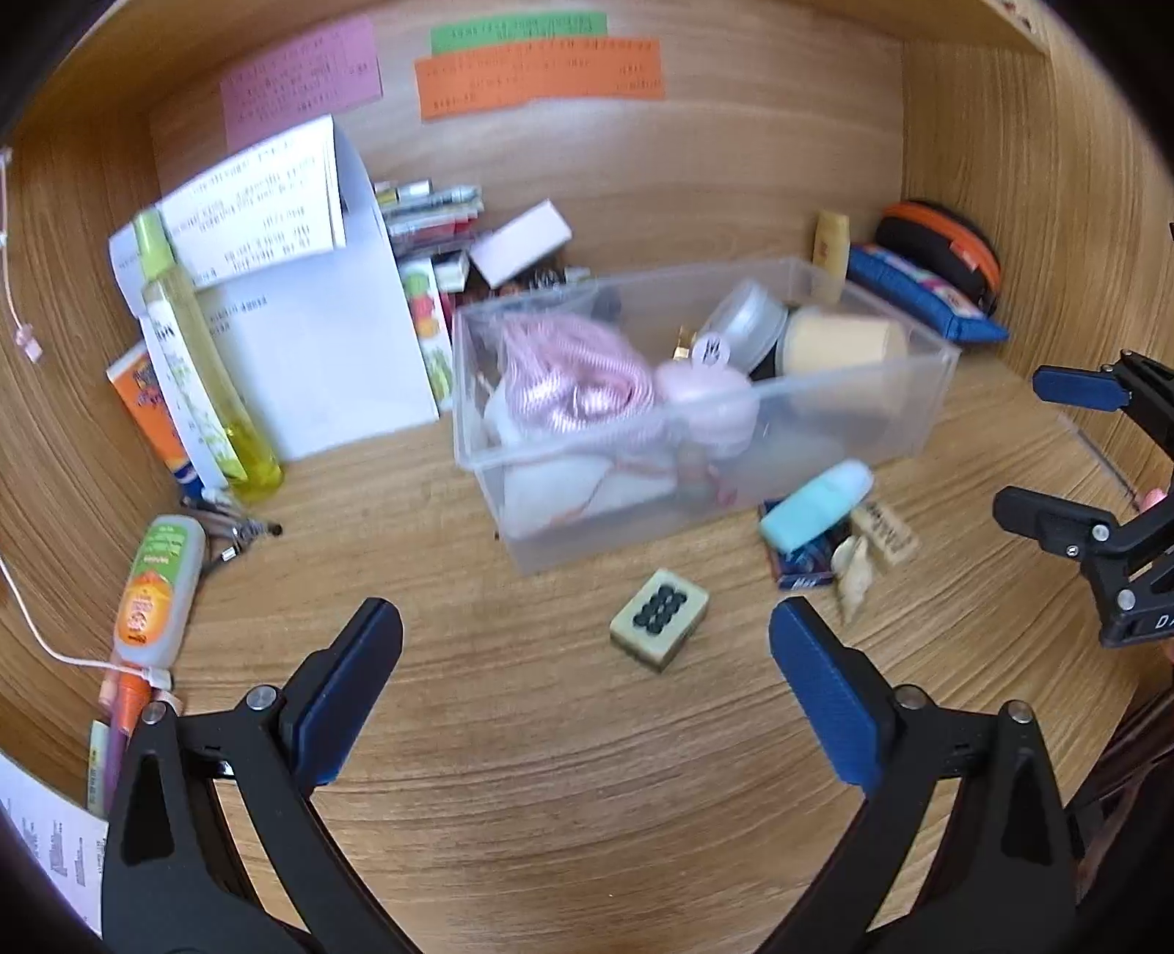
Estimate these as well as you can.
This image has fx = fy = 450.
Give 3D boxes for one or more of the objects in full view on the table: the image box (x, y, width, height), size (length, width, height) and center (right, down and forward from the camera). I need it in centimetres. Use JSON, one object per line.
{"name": "wooden domino", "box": [610, 569, 99, 102], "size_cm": [3.5, 2.6, 1.7], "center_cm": [2.9, 5.7, 16.7]}

